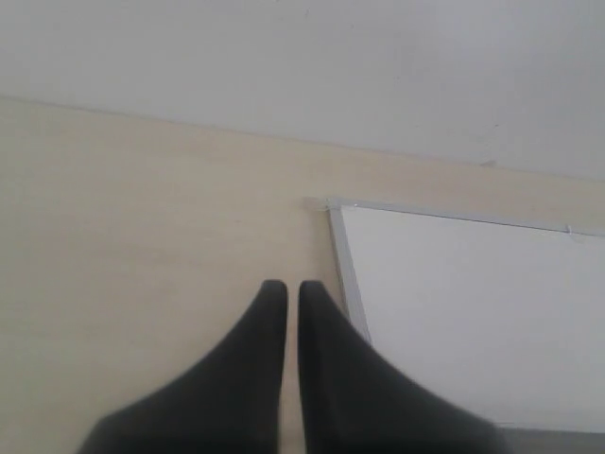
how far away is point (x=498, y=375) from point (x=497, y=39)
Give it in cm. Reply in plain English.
From point (x=497, y=39) to point (x=498, y=375) it is 42.8 cm.
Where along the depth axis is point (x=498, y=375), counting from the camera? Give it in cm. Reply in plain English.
Point (x=498, y=375) has a depth from the camera of 36.8 cm.
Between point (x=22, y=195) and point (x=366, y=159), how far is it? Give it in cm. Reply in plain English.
Point (x=22, y=195) lies at a distance from point (x=366, y=159) of about 42.6 cm.
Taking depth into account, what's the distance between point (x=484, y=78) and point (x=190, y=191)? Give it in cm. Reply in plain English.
distance from point (x=484, y=78) to point (x=190, y=191) is roughly 41.7 cm
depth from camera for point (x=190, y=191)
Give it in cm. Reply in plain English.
The depth at point (x=190, y=191) is 52.2 cm.
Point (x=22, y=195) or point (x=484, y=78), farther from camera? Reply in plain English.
Between point (x=22, y=195) and point (x=484, y=78), the one lying at greater depth is point (x=484, y=78).
